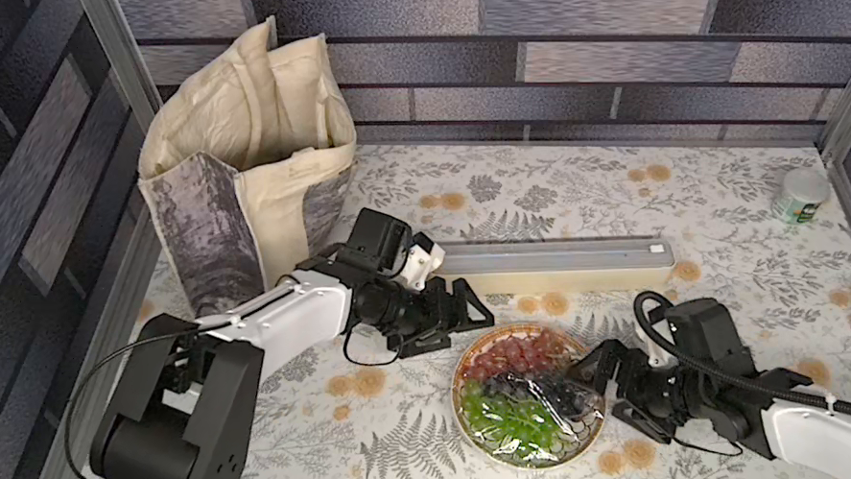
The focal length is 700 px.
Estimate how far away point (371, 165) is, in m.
1.212
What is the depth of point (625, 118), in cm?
123.7
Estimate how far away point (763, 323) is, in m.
1.012
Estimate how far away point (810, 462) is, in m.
0.602
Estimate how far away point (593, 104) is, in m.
1.214
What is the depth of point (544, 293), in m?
1.037
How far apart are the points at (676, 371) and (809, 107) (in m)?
0.684
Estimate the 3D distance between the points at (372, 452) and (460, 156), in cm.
53.5
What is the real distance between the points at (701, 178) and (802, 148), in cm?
21.2
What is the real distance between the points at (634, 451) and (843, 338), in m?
0.363
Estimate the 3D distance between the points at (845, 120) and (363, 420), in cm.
94.8
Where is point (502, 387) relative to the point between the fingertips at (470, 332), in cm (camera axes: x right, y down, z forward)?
4.1, 6.8, -1.5
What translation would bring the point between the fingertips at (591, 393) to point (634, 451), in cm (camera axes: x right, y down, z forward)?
5.7, 7.7, 0.8
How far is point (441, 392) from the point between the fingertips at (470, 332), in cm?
9.9
